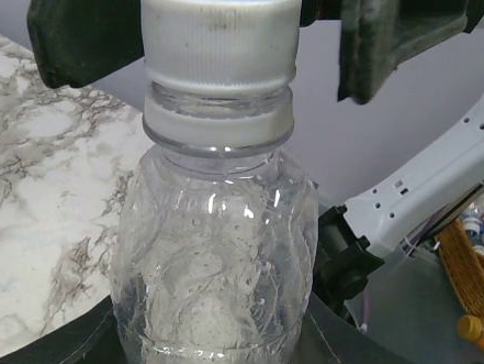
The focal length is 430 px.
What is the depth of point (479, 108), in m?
0.41
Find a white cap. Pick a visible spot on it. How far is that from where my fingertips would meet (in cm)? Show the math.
Where the fingertips would meet: at (215, 288), depth ~ 14.9 cm
White cap: at (221, 33), depth ~ 6.9 cm
Forward = object depth - fingertip depth = 6.9 - 14.9 = -8.0 cm
Right of the fingertips ~ 0.4 cm
Down from the fingertips ~ -5.1 cm
Straight-line distance = sqrt(forward**2 + right**2 + down**2) = sqrt((-8.0)**2 + 0.4**2 + (-5.1)**2) = 9.5 cm
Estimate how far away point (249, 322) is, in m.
0.09
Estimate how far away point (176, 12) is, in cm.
6.9
